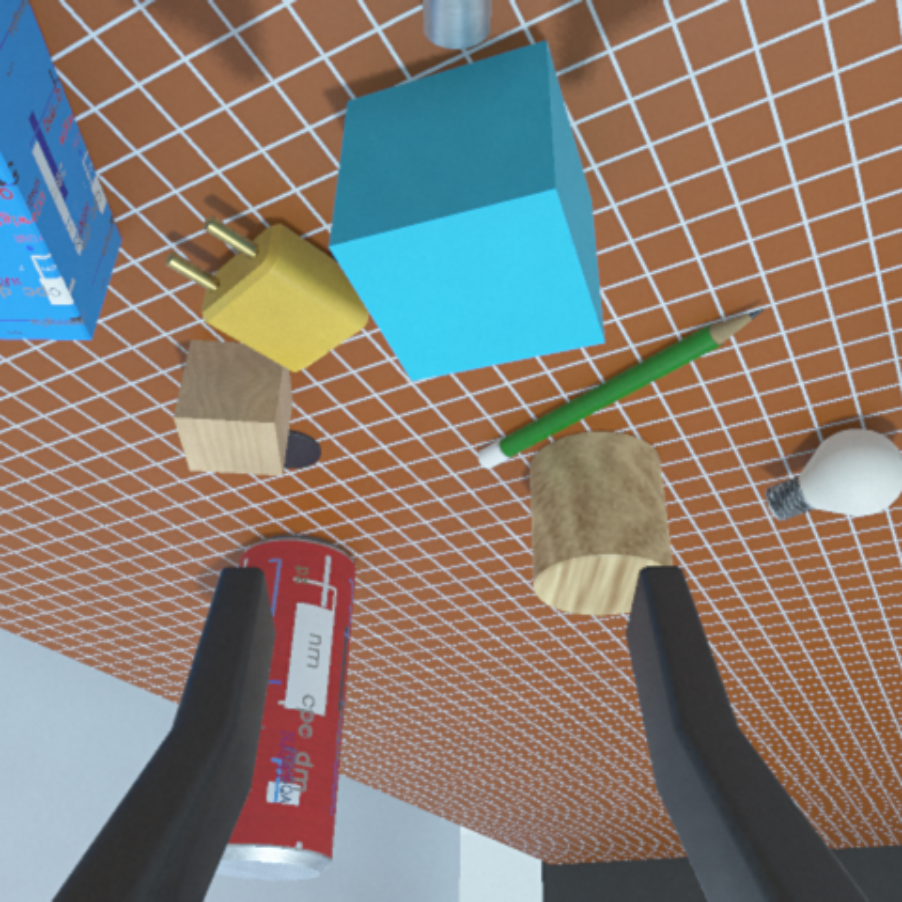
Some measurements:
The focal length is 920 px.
Prompt: Sideways distance, fingertips to the cube at 233,410 in centimeters? Round it.
Response: left: 6

Prompt: Along the approach axis, how far is the plug at 277,295 ahead of the jaws in centimeters? Round it. Leave out the unit.
Response: 13

Prompt: Relative to the TCP, is the plug at 277,295 off to the right?
Response: nope

Prompt: What is the remaining forward travel for the fingers to reach the coin at 301,451 in centimeters? Round it. Leave out the unit.
Response: 17

Prompt: Tell me how much farther the gripper must advance to line up with the cube at 233,410. In centimeters, please. Round it. Leave out the unit.
Response: 13

Prompt: Relative to my fingertips, how far to the side is the pen at 615,389 in centimeters? Round it.
Response: right: 6

Prompt: Please say if the cylinder at 596,521 is on the left or right of the tool.
Response: right

Prompt: Do we move right or left to line up with the coin at 301,451?
Response: left

